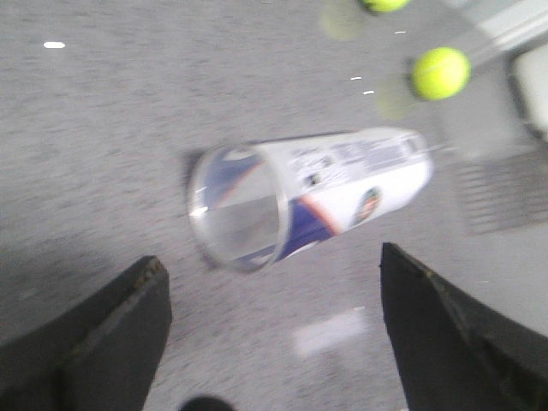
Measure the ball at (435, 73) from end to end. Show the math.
Real size ≈ 7.5 cm
Edge pixels: (411, 73), (469, 73)
Size in the image = 469 - 411 = 58 px
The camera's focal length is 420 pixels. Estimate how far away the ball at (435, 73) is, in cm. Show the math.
Distance from the camera = focal length × real size / size in the image = 420 × 7.5 / 58 = 54.3 cm
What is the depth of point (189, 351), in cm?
23.4
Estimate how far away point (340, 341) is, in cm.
32.3
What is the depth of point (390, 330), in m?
0.113
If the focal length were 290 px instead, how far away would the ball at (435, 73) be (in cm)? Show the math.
Distance from the camera = focal length × real size / size in the image = 290 × 7.5 / 58 = 37.5 cm
